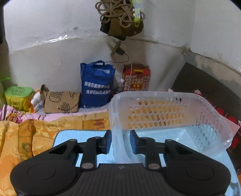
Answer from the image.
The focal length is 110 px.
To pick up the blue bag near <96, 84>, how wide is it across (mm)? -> About 243 millimetres
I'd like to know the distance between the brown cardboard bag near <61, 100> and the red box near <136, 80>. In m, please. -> About 0.67 metres
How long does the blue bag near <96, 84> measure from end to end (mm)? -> About 367 millimetres
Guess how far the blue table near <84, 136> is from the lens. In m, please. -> About 0.29 metres
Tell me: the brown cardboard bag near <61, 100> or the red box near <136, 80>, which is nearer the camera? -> The brown cardboard bag
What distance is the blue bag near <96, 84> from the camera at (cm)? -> About 78 centimetres
